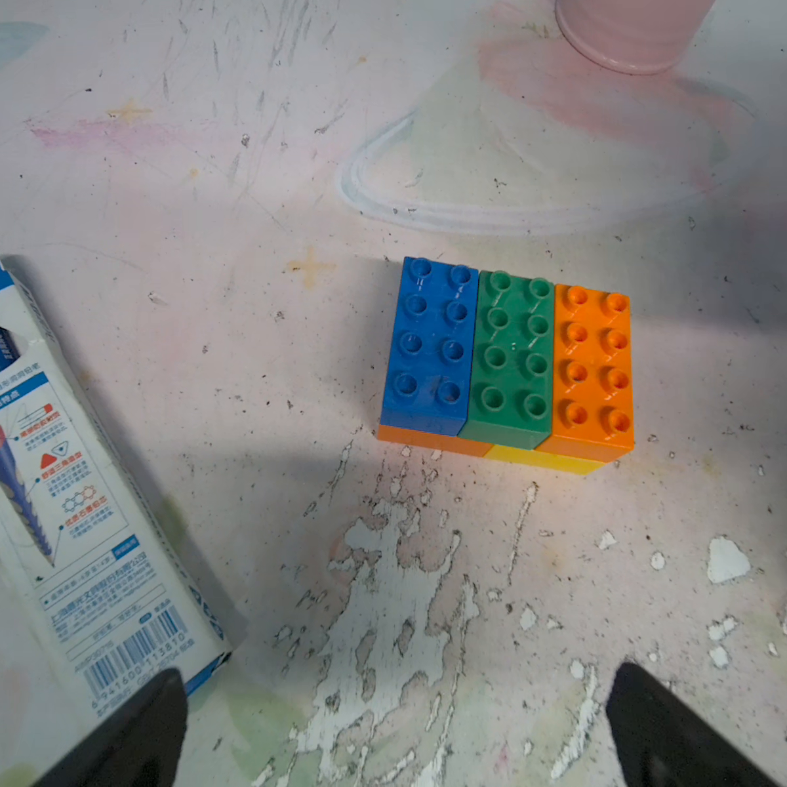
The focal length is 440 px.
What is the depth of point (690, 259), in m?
0.243
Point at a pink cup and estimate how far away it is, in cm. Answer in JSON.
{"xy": [629, 34], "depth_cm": 26.5}
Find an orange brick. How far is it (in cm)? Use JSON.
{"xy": [593, 430], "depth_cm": 16.6}
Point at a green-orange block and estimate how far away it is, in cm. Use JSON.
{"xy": [511, 378], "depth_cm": 17.0}
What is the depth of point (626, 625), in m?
0.182
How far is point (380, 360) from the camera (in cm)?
21.1
